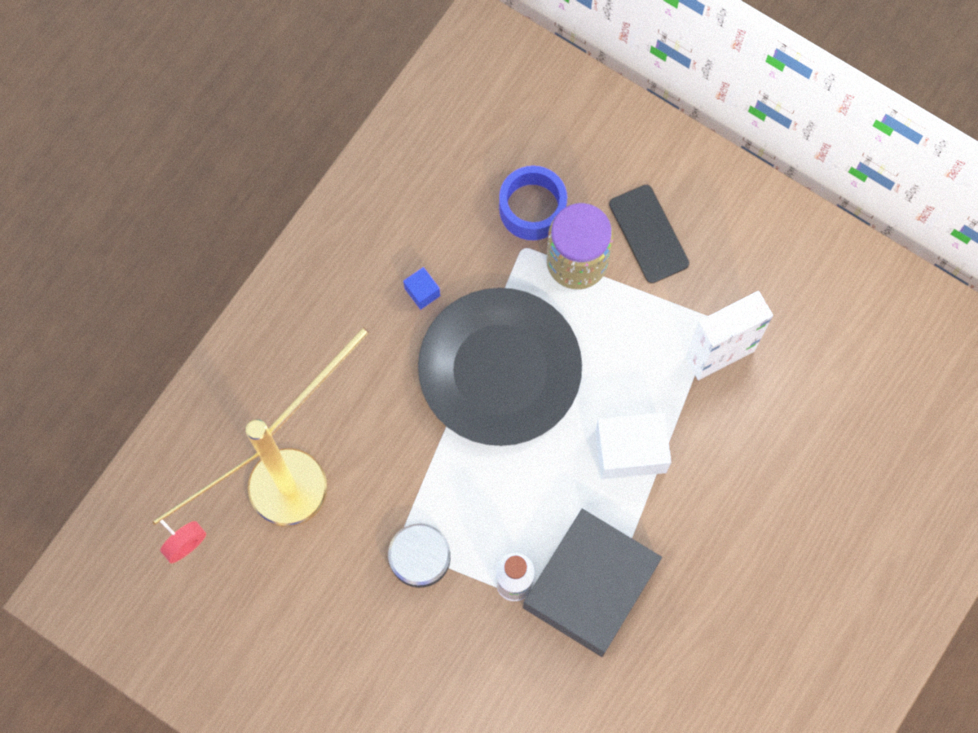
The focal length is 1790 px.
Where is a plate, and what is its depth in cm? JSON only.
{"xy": [500, 366], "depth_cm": 253.9}
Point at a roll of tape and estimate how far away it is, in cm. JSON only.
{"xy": [523, 180], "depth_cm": 259.5}
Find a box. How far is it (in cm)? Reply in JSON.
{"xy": [728, 335], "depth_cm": 237.1}
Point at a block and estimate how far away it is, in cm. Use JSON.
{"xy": [421, 288], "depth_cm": 253.6}
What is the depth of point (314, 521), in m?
2.485
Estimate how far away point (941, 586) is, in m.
2.461
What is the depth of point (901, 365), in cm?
254.5
